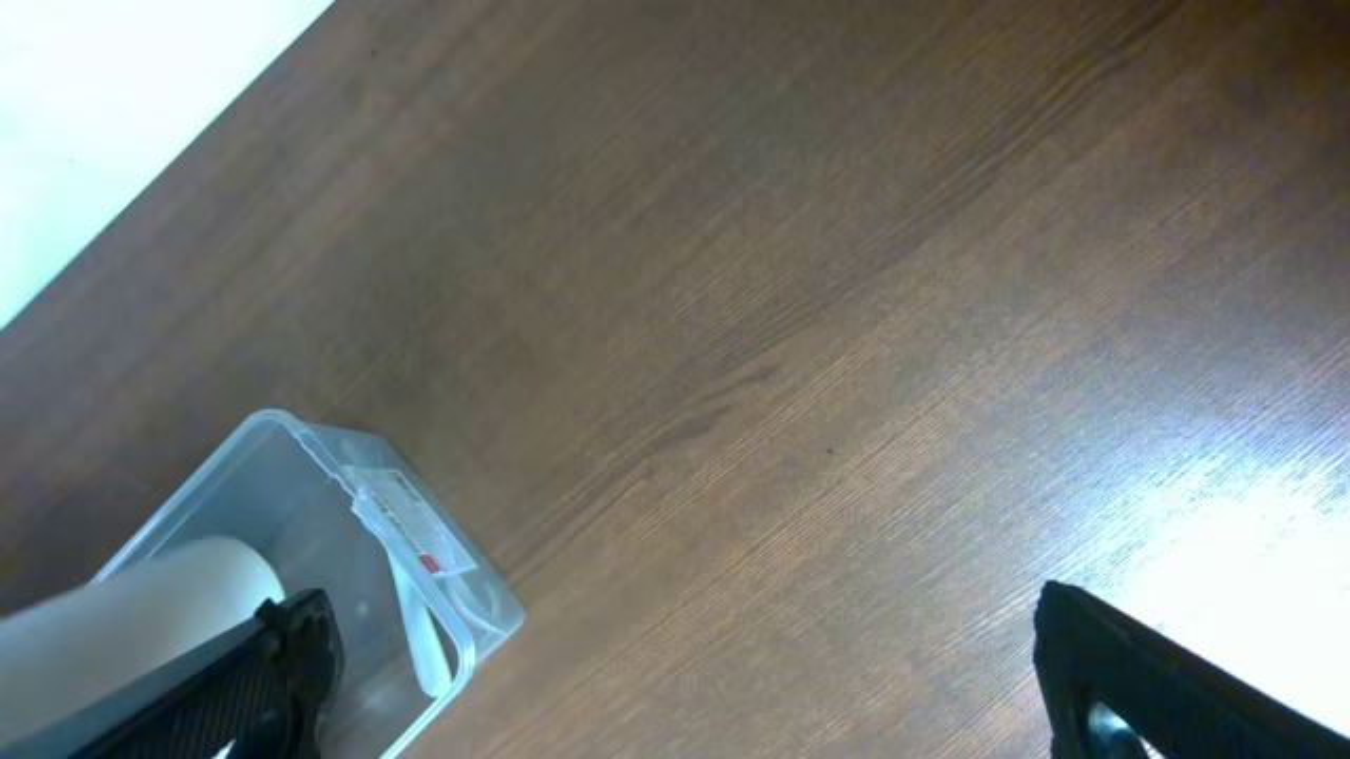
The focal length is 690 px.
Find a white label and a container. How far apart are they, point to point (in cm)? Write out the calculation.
White label: at (418, 526), depth ≈ 38.3 cm
Container: at (302, 488), depth ≈ 45.5 cm
Gap in the image plane ≈ 10.5 cm
Depth gap = 45.5 − 38.3 = 7.2 cm
Total distance = √(gap in the image plane² + depth gap²) = √(10.5² + 7.2²) = 12.7 cm
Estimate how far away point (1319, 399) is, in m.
0.357
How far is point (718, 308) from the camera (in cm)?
42.5
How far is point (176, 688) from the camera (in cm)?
6.6
